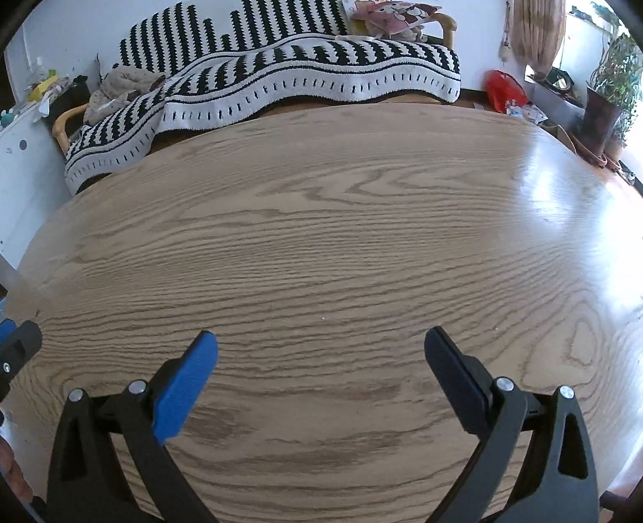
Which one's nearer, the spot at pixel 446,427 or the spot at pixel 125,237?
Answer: the spot at pixel 446,427
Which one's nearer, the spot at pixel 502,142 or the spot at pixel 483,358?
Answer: the spot at pixel 483,358
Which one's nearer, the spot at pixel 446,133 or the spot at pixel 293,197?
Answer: the spot at pixel 293,197
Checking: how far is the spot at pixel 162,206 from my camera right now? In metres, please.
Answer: 0.235 m
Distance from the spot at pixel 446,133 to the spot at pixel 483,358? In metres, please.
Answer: 0.272 m
